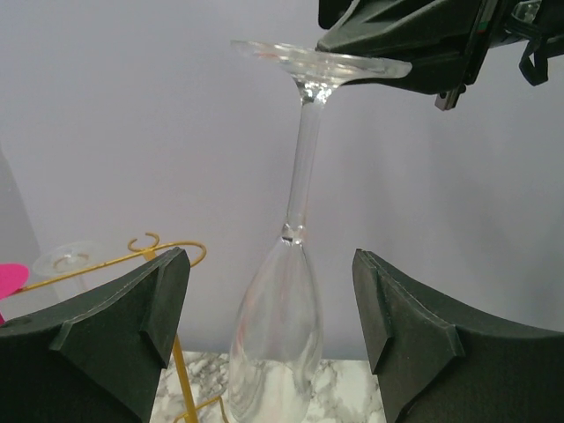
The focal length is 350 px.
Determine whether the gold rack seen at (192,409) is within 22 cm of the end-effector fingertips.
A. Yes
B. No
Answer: B. No
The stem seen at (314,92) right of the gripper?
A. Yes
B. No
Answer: A. Yes
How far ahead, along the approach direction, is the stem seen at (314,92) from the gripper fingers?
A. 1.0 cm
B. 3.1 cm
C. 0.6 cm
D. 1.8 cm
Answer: B. 3.1 cm
